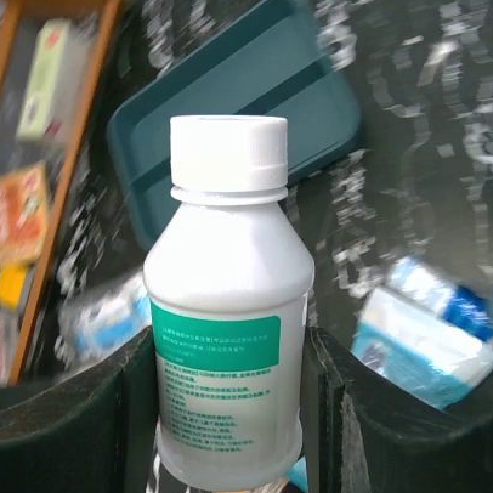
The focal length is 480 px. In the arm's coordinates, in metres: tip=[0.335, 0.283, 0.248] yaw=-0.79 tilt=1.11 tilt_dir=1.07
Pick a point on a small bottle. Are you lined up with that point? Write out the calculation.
Small bottle: pixel (227, 271)
Spot straight below the gripper: (387, 346)
Gap right in the picture: about 0.020 m (measured parallel to the ground, though from here the point appears left of the landing spot)
Gap up in the picture: about 0.014 m
Picture right, in the arm's axes = (cos(yaw), sin(yaw)) = (cos(-0.79), sin(-0.79)) = (0.704, -0.710)
Picture up, in the arm's axes = (-sin(yaw), cos(yaw)) = (0.710, 0.704)
Move = gap right * picture right + gap up * picture up = 0.020 * (0.704, -0.710) + 0.014 * (0.710, 0.704) = (0.024, -0.004) m
Goal = tip + move = (0.335, 0.283) + (0.024, -0.004) = (0.359, 0.279) m
Distance to move = sqrt(0.024^2 + (-0.004)^2) = 0.024 m
Lined up (within 0.02 m)? 0.024 >= 0.02, so no
